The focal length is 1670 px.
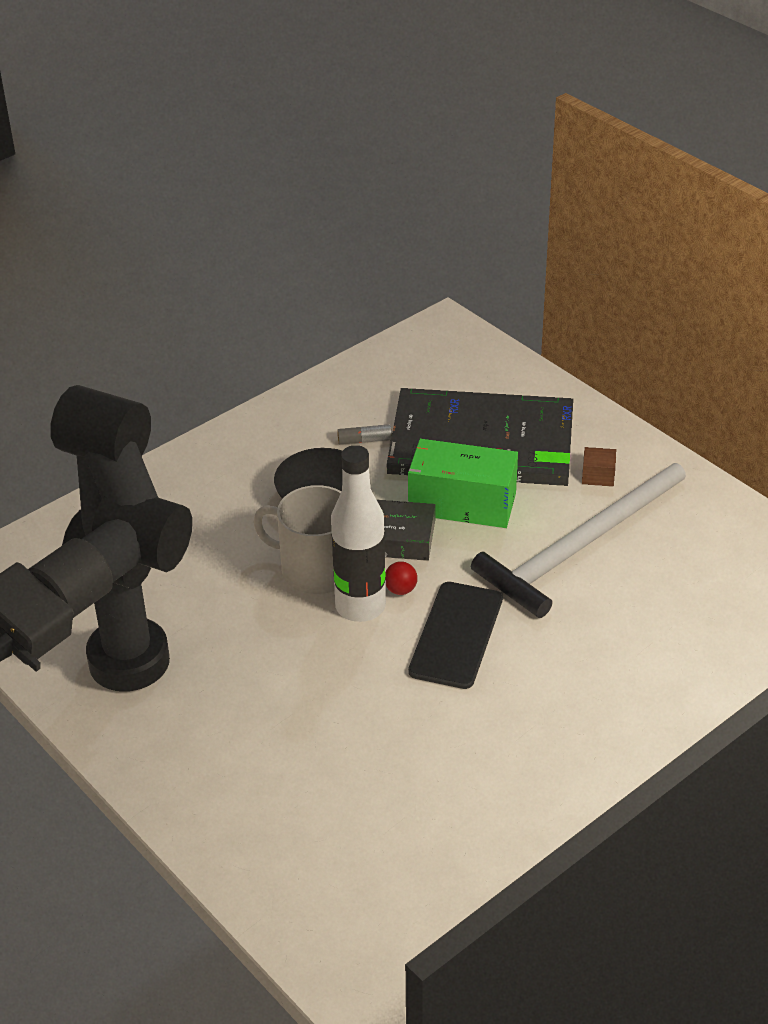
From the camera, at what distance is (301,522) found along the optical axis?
2030 mm

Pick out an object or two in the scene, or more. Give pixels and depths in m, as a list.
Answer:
- book (487, 428): 2.196 m
- phone (456, 635): 1.930 m

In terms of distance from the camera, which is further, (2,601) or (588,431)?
(588,431)

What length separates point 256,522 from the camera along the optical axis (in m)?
2.009

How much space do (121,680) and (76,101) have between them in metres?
3.196

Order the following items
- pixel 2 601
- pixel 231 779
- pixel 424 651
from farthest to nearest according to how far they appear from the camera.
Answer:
pixel 424 651 → pixel 231 779 → pixel 2 601

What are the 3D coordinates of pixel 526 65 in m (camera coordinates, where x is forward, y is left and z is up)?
(4.827, -0.411, 1.289)

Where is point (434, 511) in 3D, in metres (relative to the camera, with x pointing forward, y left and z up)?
(2.065, -0.062, 0.001)

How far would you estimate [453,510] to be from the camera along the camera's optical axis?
2077 mm

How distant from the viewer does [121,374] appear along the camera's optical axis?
375.5cm

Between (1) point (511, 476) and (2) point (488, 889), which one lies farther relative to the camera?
(1) point (511, 476)

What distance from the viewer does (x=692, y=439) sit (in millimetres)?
2514

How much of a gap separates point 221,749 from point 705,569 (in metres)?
0.627

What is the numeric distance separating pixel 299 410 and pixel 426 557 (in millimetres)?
341

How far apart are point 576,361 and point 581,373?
0.021 meters

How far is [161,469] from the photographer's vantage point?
217.2 cm

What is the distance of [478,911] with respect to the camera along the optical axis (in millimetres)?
1327

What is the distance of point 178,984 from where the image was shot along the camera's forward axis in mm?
2586
